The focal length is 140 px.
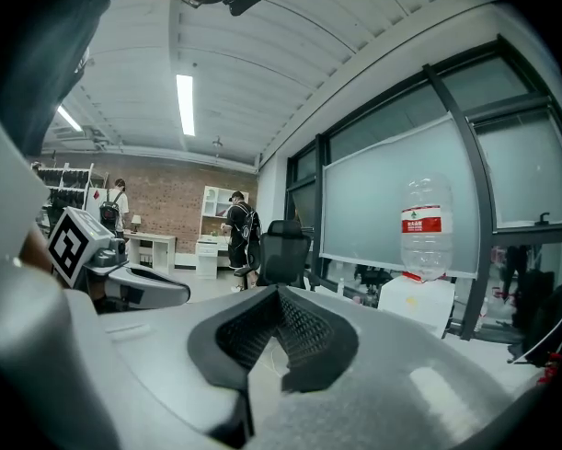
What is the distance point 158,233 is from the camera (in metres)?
2.416

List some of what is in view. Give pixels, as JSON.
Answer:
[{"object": "dispenser", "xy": [418, 304]}]

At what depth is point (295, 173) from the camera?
8.483ft

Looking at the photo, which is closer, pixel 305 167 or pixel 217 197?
pixel 305 167

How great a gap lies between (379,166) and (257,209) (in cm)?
264.1

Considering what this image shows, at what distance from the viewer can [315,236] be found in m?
1.826

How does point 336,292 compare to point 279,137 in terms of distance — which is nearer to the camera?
point 336,292

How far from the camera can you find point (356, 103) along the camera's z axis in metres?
1.192

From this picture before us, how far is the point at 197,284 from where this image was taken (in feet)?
6.804

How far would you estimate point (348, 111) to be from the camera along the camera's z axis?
53.04 inches

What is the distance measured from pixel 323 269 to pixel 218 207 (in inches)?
93.36

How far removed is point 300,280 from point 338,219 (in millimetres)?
838

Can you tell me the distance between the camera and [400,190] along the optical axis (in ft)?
3.172

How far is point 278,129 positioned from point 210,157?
5.351 feet

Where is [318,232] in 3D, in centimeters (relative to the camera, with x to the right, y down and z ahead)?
(50.1, 9.9, 181.6)

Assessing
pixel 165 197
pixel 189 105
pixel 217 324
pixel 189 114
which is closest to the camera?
pixel 217 324

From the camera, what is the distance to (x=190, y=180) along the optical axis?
107.27 inches

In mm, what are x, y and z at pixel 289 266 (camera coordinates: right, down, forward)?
(80, 400, 1314)
